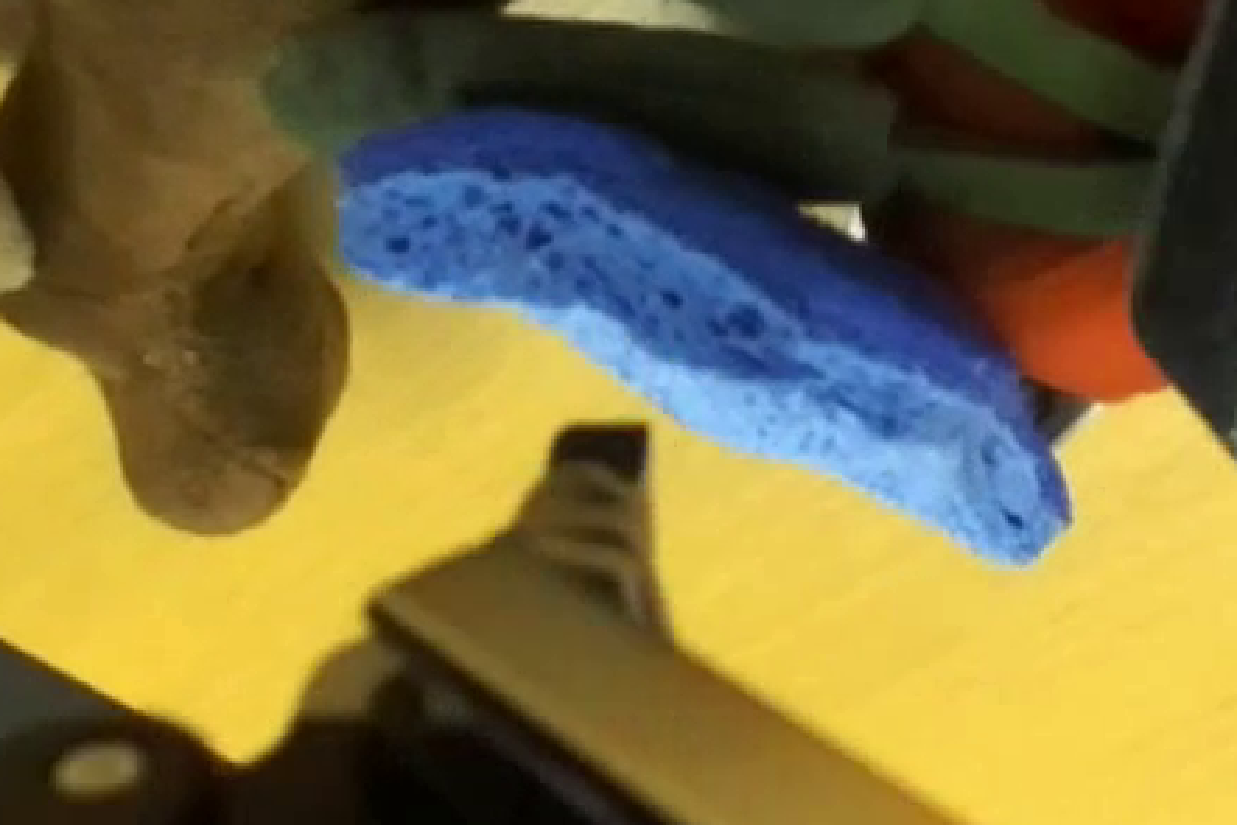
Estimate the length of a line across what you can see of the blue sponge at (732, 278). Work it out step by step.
Physical span ≈ 2.8 cm
Opposite edges: (669, 415), (771, 194)
Span in pixels = sqrt((771 - 669)^2 + (415 - 194)^2) = 243 px
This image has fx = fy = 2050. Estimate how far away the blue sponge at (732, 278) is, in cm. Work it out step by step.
Depth = focal length * physical span / span in pixels = 2050 * 2.8 / 243 = 23.6 cm
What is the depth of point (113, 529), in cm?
42.2
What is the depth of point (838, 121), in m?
0.237
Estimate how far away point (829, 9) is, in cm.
22.2
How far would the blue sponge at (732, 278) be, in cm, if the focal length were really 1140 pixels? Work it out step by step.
Depth = focal length * physical span / span in pixels = 1140 * 2.8 / 243 = 13.1 cm
